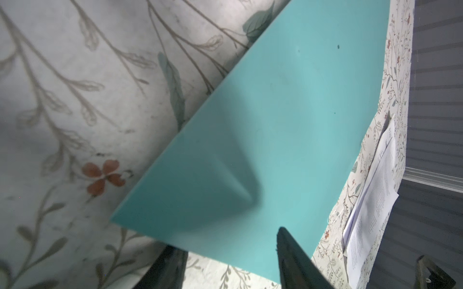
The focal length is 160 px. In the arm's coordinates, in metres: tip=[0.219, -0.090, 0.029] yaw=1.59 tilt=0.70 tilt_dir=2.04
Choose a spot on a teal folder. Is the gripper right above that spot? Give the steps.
Teal folder: at (278, 122)
Where the gripper would land: (213, 222)
Gap right in the image: about 0.045 m
Gap up in the image: about 0.060 m
Image right, in the arm's axes = (cos(yaw), sin(yaw)) = (cos(1.59), sin(1.59)) = (-0.019, 1.000)
Image up, in the arm's axes = (-sin(yaw), cos(yaw)) = (-1.000, -0.019)
Move = gap right * image right + gap up * image up = 0.045 * (-0.019, 1.000) + 0.060 * (-1.000, -0.019) = (-0.061, 0.044) m
Goal = tip + move = (0.219, -0.090) + (-0.061, 0.044) = (0.158, -0.046) m
Distance to move = sqrt((-0.061)^2 + 0.044^2) = 0.075 m
Lined up (within 0.02 m)? 0.075 >= 0.02, so no
